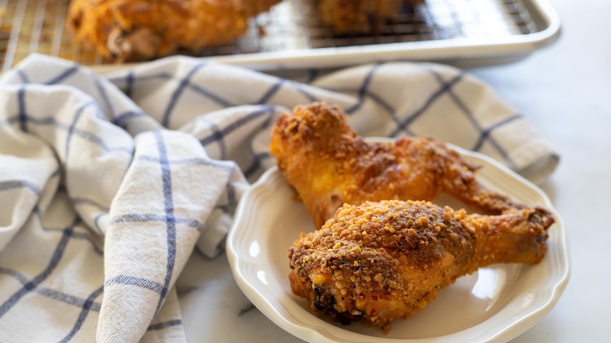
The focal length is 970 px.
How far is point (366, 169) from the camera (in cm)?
50.6
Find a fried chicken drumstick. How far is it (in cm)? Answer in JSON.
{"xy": [404, 254], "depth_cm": 44.2}
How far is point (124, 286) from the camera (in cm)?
46.0
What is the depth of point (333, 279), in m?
0.434
